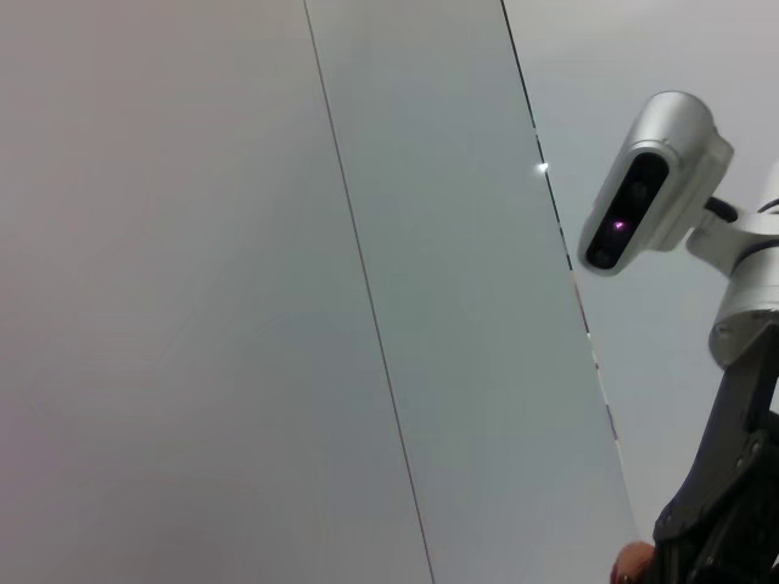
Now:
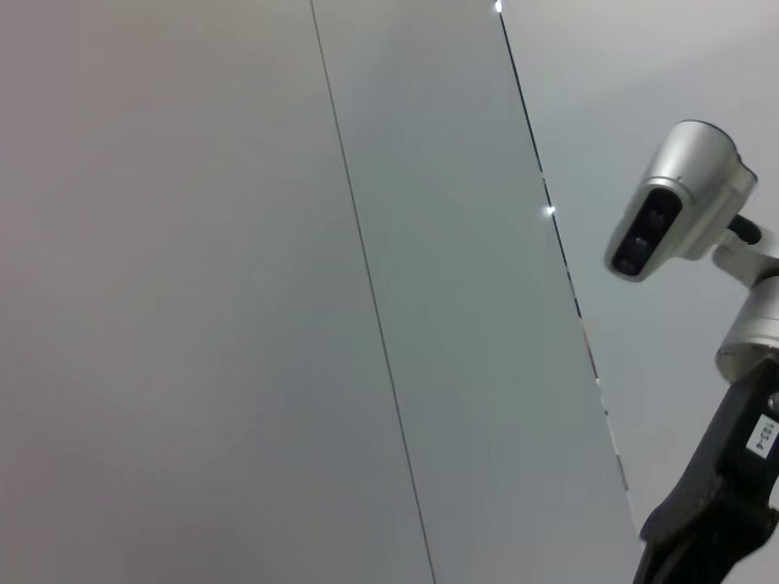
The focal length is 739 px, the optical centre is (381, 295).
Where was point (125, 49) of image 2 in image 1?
out of view
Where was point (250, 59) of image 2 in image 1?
out of view
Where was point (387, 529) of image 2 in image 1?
[378, 491]
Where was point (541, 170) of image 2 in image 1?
[533, 126]
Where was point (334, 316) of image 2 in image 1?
[321, 276]
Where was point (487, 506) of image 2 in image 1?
[479, 467]
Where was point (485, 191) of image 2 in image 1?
[476, 148]
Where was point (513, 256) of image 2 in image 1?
[505, 215]
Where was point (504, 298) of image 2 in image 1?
[496, 258]
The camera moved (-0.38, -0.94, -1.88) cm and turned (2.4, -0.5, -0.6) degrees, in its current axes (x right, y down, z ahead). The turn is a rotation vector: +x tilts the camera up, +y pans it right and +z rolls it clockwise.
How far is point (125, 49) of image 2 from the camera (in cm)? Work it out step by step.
Same point in image 1: out of view, so can't triangulate
Depth ≈ 55.1 cm
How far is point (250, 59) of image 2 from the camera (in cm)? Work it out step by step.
Same point in image 1: out of view, so can't triangulate
Depth ≈ 65.4 cm
